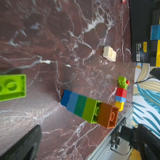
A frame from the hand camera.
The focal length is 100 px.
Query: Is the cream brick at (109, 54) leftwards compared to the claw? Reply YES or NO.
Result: NO.
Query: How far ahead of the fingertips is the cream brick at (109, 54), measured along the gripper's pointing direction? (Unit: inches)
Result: 10.3 inches more.
